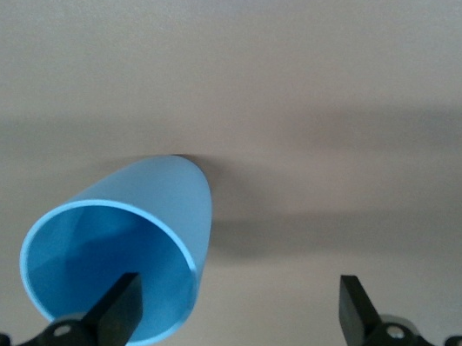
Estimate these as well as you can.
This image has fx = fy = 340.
left or right to line up w/ the greyer blue cup @ (x=154, y=237)? -> left
What's the along-axis gap between the gripper tips and the greyer blue cup @ (x=154, y=237) (inches)? -> about 2.6 in
